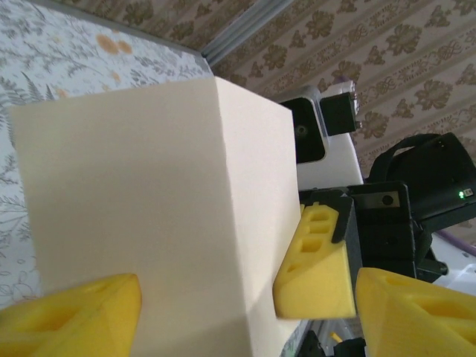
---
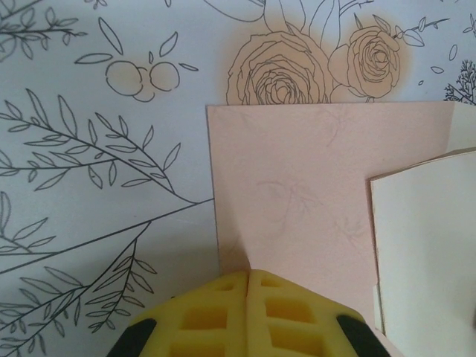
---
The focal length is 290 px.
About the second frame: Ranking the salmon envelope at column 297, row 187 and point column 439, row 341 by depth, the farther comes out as point column 439, row 341.
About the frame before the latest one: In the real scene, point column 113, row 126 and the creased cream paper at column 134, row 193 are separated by 2.1 cm, point to point.
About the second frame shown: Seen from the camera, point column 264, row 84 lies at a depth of 9.2 cm.
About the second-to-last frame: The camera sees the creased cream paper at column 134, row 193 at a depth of 8.5 cm.
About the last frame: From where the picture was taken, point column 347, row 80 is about 10.3 cm away.
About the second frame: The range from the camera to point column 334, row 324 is 6.0 cm.
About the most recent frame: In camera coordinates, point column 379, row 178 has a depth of 11.3 cm.
